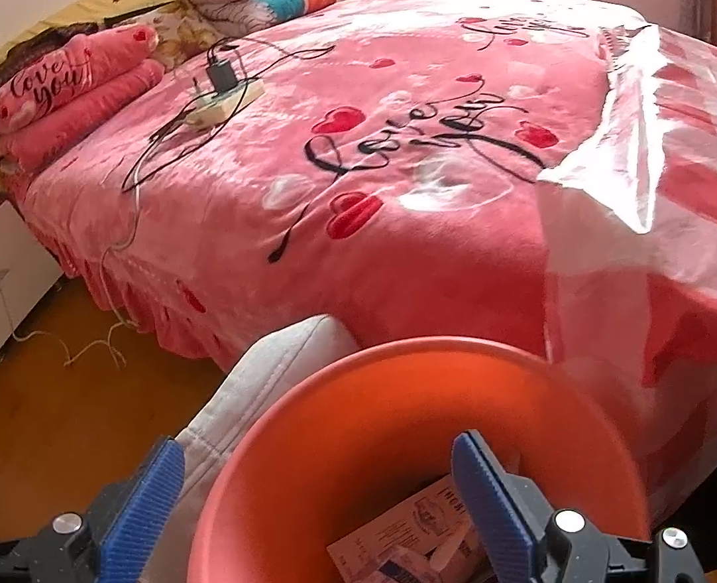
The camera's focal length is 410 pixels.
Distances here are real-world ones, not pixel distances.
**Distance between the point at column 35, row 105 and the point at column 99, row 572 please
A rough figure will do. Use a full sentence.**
The point at column 35, row 105 and the point at column 99, row 572 sit about 1408 millimetres from each other.

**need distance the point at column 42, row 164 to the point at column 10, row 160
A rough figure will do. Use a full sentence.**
The point at column 42, row 164 and the point at column 10, row 160 are 220 millimetres apart.

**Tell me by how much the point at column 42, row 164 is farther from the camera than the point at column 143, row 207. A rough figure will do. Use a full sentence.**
The depth of the point at column 42, row 164 minus the depth of the point at column 143, row 207 comes out to 460 millimetres.

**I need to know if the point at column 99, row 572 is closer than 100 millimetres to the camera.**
yes

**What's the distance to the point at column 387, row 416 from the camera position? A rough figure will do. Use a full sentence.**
The point at column 387, row 416 sits 251 millimetres from the camera.

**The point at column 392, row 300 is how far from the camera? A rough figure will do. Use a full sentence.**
Relative to the camera, the point at column 392, row 300 sits at a depth of 315 millimetres.

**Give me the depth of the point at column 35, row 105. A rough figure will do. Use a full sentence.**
The z-distance from the camera to the point at column 35, row 105 is 869 millimetres.

